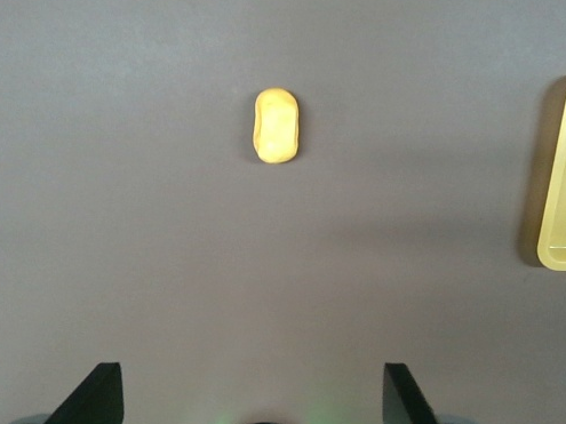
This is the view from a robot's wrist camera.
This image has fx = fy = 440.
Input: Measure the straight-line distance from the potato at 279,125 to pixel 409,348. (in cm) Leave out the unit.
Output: 38.3
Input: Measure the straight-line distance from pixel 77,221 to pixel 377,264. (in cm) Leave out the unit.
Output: 43.1
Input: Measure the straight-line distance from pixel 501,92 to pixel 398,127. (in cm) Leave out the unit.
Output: 13.5
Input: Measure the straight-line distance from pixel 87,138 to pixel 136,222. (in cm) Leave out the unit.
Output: 13.0
